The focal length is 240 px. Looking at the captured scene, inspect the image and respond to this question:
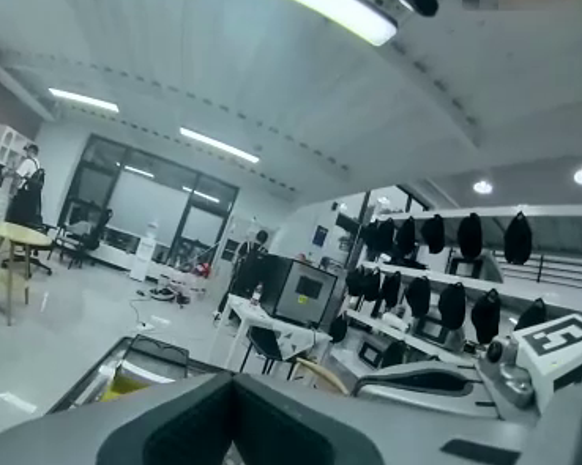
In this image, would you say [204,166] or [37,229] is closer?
[37,229]

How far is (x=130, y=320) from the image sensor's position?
6.804 feet

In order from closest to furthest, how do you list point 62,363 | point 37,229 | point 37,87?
point 62,363, point 37,229, point 37,87

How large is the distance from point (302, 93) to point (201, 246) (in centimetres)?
340.8

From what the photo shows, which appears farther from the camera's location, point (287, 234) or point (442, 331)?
point (287, 234)

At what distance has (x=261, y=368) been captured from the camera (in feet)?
7.69

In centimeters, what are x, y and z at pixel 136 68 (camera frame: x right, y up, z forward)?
(-174.7, 212.2, 226.0)

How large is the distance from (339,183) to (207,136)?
229.4cm

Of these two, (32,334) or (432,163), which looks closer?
(32,334)

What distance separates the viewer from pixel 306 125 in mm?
2906

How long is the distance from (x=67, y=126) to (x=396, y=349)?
6.37 m

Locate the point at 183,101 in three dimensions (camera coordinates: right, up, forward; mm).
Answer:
(-1302, 1764, 2731)

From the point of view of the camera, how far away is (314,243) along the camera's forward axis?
5663mm

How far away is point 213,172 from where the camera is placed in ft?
15.49

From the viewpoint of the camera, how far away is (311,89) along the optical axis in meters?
2.27

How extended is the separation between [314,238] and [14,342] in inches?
213.68

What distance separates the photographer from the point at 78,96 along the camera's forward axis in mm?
2328

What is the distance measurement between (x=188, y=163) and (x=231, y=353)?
4126 millimetres

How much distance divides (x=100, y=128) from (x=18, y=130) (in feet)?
5.47

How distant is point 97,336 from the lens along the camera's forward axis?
1.48 meters

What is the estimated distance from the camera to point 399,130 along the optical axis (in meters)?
2.43

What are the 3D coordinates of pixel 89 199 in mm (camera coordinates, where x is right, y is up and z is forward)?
(-4055, 815, 3760)

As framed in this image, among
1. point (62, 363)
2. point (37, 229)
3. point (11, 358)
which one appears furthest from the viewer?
point (37, 229)
